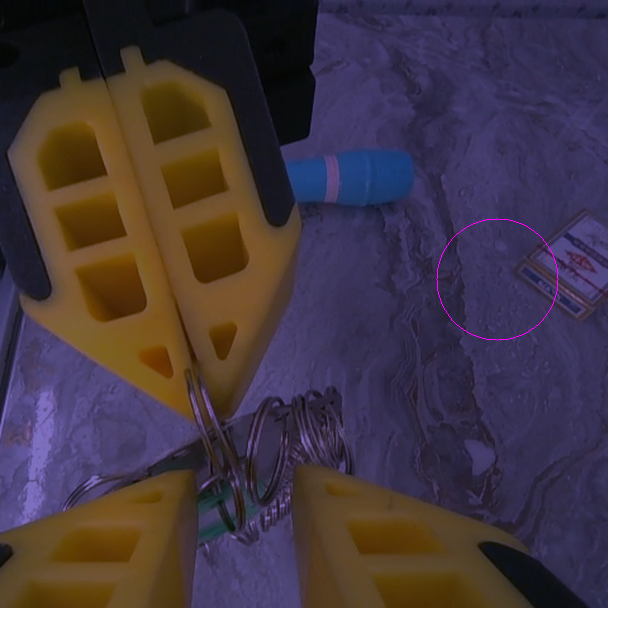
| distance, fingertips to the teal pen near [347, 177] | 32.5 centimeters |
